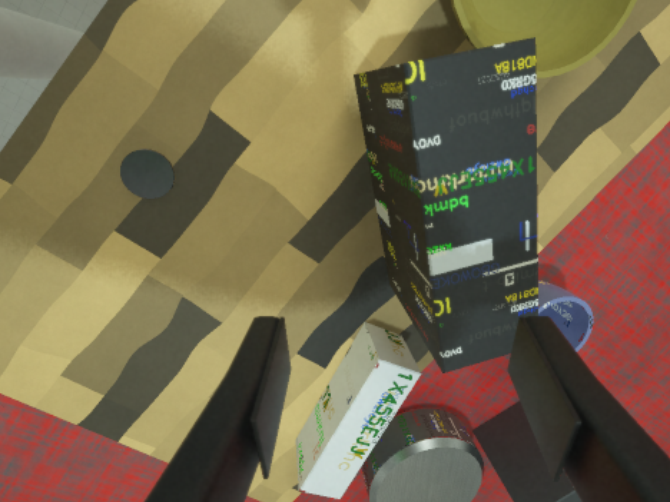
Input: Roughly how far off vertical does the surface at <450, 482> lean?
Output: 90°.
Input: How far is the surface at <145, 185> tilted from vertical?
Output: 90°.
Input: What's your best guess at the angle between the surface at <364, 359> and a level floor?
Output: 90°.
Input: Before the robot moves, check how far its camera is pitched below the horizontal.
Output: 66°.
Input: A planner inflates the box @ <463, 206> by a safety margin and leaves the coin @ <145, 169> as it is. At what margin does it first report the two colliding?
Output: 10.1 cm.
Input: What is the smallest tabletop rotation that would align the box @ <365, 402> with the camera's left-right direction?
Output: 63°.
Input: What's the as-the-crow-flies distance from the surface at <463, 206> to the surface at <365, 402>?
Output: 14.0 cm.
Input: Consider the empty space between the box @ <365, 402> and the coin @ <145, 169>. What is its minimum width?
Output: 13.9 cm.
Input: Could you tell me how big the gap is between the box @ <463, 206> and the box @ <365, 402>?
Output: 3.0 cm.
